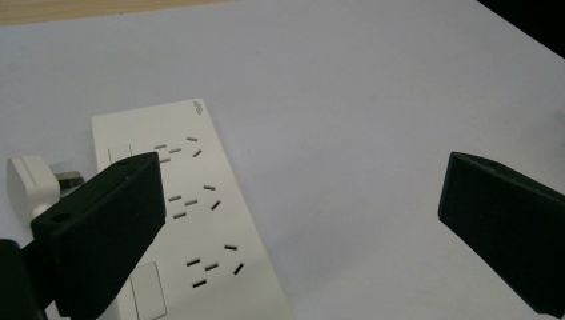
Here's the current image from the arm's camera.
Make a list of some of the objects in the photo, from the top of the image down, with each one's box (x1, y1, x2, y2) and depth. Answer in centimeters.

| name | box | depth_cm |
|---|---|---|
| white power strip | [92, 100, 293, 320] | 17.0 |
| white power plug | [7, 156, 84, 225] | 16.6 |

